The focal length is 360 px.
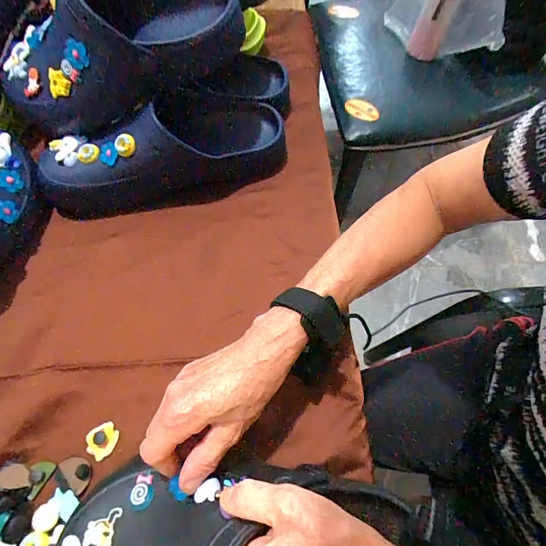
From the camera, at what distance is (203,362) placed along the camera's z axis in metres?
0.290

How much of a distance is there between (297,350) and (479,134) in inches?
29.41

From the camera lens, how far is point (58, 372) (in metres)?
0.367

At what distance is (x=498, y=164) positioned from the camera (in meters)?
0.255

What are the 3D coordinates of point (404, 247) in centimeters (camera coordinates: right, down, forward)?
(11.4, -2.2, 30.9)

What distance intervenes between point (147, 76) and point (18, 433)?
0.380 meters

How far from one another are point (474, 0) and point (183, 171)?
0.676 meters

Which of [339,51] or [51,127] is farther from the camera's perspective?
[339,51]

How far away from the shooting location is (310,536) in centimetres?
21.4

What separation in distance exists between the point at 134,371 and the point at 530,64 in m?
0.938

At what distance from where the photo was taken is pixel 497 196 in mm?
255

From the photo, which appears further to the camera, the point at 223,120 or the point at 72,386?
the point at 223,120

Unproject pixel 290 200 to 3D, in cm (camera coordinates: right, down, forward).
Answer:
(2.3, -9.4, 46.2)

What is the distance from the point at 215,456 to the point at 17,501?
19.9 centimetres

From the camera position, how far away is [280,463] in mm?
319

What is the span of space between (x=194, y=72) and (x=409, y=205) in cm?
27.0

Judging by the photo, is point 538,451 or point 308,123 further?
point 308,123

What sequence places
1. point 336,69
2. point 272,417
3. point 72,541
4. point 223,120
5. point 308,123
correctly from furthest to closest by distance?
point 336,69
point 308,123
point 223,120
point 272,417
point 72,541

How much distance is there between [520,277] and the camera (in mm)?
1058

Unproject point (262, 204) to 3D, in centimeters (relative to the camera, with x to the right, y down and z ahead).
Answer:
(-1.4, -8.7, 45.3)

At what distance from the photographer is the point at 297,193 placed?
46.6 cm

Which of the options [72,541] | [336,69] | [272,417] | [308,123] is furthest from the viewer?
[336,69]

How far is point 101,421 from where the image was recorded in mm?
351
